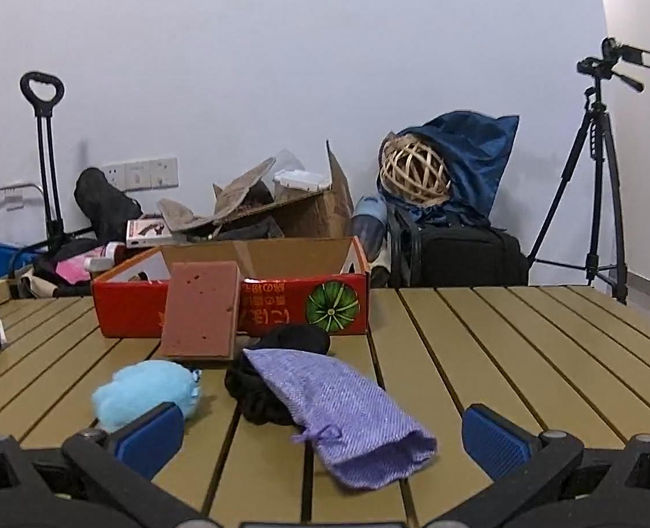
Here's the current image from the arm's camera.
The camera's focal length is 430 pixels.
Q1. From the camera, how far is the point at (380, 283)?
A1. Depth: 70.9 cm.

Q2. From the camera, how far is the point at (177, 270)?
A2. Depth: 44.2 cm.

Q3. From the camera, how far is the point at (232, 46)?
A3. Depth: 114.6 cm.

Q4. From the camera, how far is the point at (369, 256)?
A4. Depth: 77.8 cm.

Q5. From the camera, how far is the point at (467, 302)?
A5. Depth: 59.3 cm.

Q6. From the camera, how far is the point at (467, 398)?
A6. Depth: 33.9 cm.

